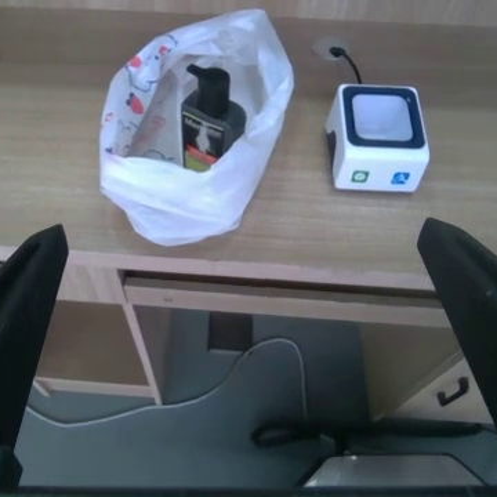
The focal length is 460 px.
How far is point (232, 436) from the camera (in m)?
1.05
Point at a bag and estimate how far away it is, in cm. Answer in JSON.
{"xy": [158, 193], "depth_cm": 43.8}
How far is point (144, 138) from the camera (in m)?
0.56
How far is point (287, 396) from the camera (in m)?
1.10
